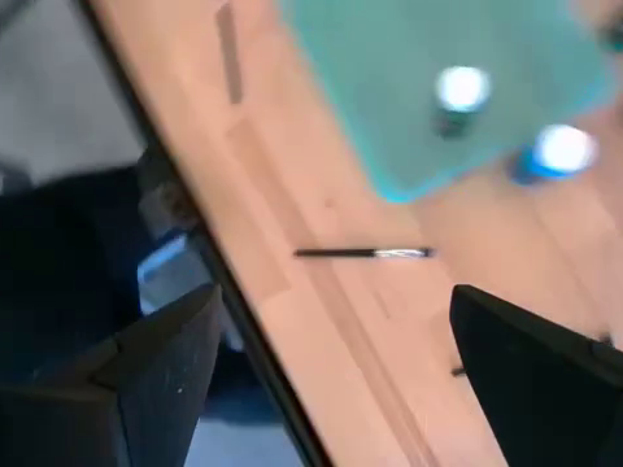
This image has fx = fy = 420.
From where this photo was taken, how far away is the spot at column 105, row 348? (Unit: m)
approximately 0.069m
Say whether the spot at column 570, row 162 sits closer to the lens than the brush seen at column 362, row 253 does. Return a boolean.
true
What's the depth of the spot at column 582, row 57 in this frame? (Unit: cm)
approximately 36.6cm
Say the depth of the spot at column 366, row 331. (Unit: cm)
approximately 41.4cm
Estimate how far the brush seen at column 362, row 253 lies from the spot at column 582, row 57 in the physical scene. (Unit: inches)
approximately 10.1in
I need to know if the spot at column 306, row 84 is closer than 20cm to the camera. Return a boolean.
false
